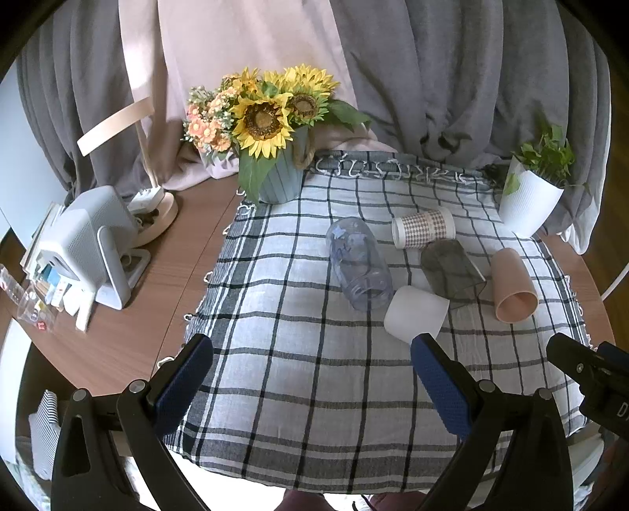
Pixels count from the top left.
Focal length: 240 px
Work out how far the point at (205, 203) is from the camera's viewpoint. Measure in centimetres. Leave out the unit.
52.7
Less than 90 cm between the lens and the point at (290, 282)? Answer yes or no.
Yes
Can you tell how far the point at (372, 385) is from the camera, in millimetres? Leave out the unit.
252
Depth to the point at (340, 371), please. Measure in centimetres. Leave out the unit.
26.7
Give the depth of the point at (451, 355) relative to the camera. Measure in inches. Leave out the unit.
10.3
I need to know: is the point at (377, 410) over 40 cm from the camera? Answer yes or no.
No
